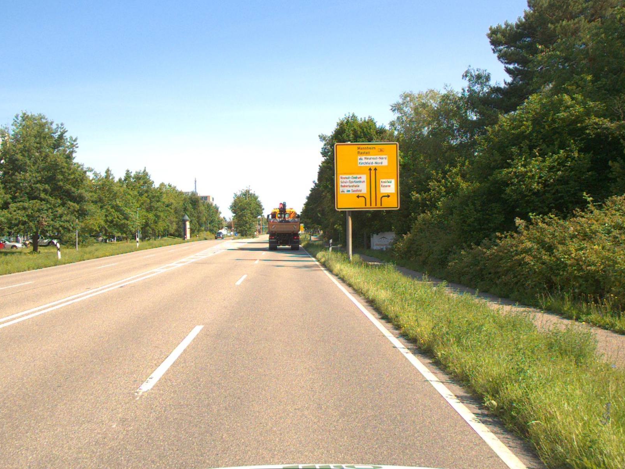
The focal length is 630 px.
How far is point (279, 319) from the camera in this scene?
10.9 m

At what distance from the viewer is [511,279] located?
1594cm

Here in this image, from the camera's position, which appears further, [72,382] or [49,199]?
[49,199]

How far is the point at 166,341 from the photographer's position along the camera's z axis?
8.54 meters

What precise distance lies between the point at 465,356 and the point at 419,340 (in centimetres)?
167

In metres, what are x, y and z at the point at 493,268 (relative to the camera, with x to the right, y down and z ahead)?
(4.98, 0.90, 17.53)

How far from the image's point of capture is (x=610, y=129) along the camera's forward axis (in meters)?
20.5

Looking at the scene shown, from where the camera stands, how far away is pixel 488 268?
1807 cm

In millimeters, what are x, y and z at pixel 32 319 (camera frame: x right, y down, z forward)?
(-4756, 1377, 10617)

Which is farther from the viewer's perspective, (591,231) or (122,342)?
(591,231)

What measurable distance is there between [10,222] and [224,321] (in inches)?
1540

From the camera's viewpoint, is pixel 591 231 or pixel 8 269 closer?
pixel 591 231

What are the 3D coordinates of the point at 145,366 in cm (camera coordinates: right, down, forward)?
(-189, 142, 711)

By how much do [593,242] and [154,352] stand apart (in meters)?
10.5

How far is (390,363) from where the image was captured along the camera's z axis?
736cm

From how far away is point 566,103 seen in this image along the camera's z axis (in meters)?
21.0

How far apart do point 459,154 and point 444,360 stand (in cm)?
3590

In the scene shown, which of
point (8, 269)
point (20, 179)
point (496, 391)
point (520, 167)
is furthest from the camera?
point (20, 179)

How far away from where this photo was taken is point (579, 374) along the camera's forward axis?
603cm

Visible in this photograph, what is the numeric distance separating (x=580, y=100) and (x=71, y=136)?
152ft

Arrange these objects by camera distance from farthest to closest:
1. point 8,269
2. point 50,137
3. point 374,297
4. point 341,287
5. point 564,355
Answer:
point 50,137 → point 8,269 → point 341,287 → point 374,297 → point 564,355

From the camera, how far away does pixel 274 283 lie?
18286 mm

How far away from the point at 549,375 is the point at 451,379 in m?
1.06
